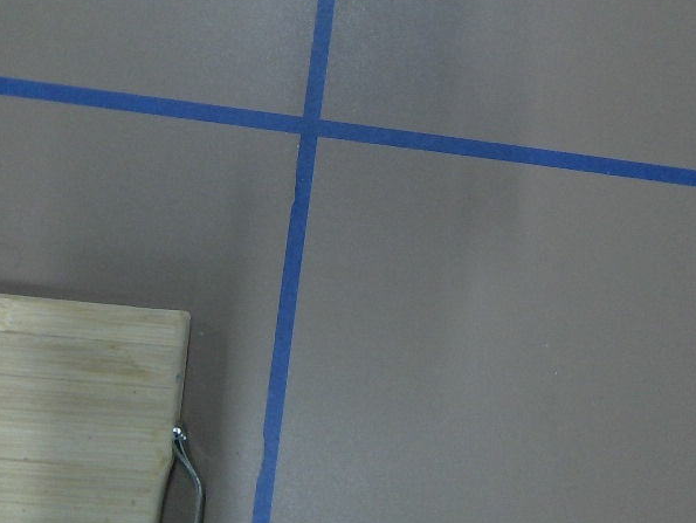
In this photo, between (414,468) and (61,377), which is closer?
(61,377)

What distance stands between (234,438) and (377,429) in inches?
3.30

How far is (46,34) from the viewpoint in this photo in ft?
1.027

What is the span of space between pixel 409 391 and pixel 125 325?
6.56 inches

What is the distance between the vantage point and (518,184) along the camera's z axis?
1.088ft

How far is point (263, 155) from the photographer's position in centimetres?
32.1

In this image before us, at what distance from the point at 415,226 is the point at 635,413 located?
0.180m

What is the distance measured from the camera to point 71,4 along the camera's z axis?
31.4 centimetres

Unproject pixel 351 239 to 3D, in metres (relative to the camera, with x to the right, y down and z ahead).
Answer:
(0.002, -0.013, 0.324)

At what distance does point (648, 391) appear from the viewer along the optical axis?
1.102 feet

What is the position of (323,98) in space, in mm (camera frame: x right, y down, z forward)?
(-15, -98, 324)

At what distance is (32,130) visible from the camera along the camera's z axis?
0.312 m

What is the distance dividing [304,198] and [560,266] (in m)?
0.163

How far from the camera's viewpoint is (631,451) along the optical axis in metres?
0.334

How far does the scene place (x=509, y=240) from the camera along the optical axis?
1.085 feet

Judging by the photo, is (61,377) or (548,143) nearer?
(61,377)

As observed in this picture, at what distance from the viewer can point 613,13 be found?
337 millimetres

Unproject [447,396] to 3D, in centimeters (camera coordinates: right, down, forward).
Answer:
(6.0, 8.1, 32.7)

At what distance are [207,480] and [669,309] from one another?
300mm

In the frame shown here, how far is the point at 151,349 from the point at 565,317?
0.244 m
